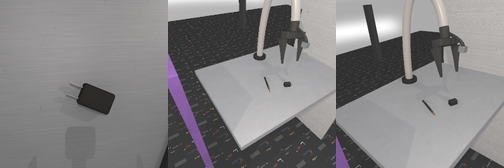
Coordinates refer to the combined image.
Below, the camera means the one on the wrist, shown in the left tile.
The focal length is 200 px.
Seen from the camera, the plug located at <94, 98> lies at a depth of 211 millimeters.
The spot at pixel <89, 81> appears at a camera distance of 233 millimeters.
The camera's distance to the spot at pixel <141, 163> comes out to 240 millimeters.
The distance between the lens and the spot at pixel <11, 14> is 225 millimeters.
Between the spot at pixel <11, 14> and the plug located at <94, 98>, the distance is 127 millimeters.
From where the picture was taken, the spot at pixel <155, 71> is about 241 millimeters away.
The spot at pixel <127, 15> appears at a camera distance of 237 millimeters.
